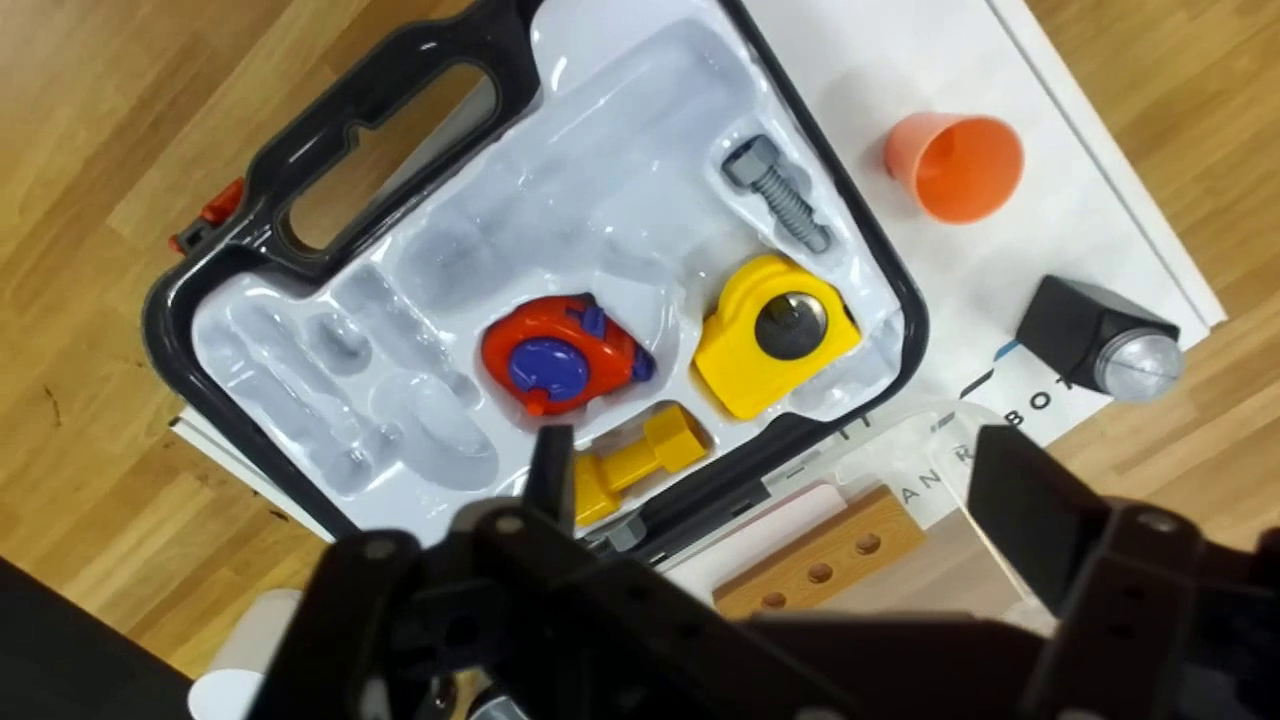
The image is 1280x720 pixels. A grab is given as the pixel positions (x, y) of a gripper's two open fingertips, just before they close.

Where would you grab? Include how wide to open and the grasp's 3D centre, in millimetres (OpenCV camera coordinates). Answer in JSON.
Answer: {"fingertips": [[1059, 403], [1138, 282]], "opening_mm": 60, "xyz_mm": [199, -8, 320]}

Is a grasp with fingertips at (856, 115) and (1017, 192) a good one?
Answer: Yes

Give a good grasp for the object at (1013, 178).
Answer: [[911, 241], [958, 83]]

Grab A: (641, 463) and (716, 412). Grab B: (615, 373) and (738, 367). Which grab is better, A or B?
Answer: A

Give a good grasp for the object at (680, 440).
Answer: [[636, 458], [717, 414]]

